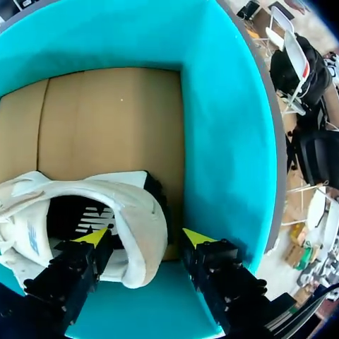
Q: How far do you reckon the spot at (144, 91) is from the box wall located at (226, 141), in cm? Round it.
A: 14 centimeters
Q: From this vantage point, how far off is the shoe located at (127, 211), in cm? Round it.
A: 8 centimeters
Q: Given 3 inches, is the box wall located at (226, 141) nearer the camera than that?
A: no
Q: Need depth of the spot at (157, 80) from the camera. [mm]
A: 184 millimeters
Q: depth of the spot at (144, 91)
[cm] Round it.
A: 18 centimeters
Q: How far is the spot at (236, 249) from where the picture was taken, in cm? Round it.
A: 7 centimeters
